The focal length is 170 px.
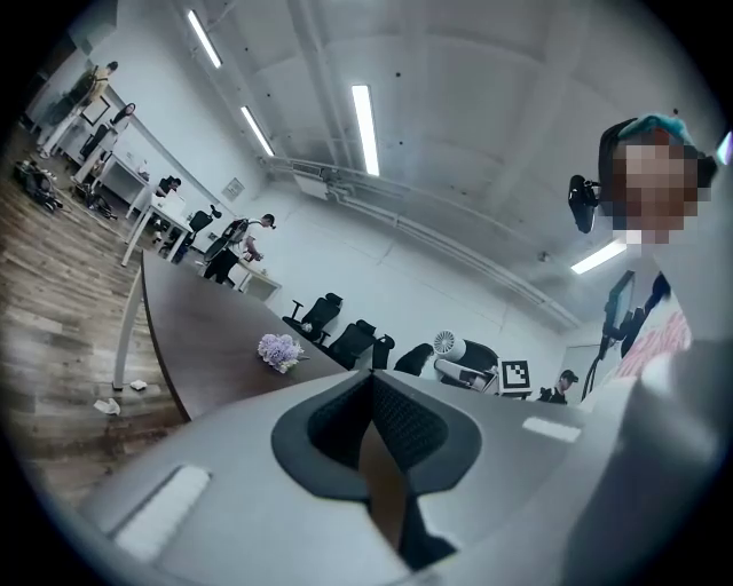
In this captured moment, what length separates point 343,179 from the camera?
3.270m

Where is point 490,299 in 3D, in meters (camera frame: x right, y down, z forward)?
(2.172, 0.222, 2.742)

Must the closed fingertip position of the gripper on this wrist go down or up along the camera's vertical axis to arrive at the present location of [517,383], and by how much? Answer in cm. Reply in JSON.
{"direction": "down", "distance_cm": 11.5}

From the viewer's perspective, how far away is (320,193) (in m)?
3.566

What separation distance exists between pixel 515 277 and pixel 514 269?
32.69 inches

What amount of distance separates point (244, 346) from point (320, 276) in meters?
2.841

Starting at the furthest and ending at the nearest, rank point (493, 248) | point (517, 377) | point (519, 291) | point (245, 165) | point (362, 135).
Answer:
1. point (245, 165)
2. point (493, 248)
3. point (519, 291)
4. point (362, 135)
5. point (517, 377)

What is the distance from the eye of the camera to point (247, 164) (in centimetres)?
354.9

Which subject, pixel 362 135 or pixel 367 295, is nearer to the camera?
pixel 362 135

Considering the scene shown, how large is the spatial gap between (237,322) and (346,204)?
3.182m

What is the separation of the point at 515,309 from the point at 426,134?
3.336 m

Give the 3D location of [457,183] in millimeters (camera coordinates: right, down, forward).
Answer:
(1511, -1787, 2540)

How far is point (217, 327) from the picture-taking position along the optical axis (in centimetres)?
45.8

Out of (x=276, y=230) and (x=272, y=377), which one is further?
(x=276, y=230)

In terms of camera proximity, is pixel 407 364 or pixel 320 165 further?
pixel 320 165

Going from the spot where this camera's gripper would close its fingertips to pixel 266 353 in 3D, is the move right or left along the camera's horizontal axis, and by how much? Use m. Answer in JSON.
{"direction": "left", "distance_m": 0.346}

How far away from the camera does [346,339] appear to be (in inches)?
100.89

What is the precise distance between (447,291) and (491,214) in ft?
5.467

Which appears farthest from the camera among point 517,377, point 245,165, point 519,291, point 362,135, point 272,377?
point 245,165

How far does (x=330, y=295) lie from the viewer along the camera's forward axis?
9.756 feet

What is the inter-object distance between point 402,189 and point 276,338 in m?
3.405

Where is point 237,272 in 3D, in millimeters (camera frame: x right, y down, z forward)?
(-3097, -330, 3477)

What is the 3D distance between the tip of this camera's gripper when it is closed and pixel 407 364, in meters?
2.107

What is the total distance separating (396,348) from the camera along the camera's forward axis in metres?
2.656

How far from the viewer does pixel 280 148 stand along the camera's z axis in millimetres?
3214

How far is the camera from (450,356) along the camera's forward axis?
1.142 ft

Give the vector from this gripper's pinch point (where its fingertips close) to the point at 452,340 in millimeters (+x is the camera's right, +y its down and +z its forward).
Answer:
(173, 64, 238)
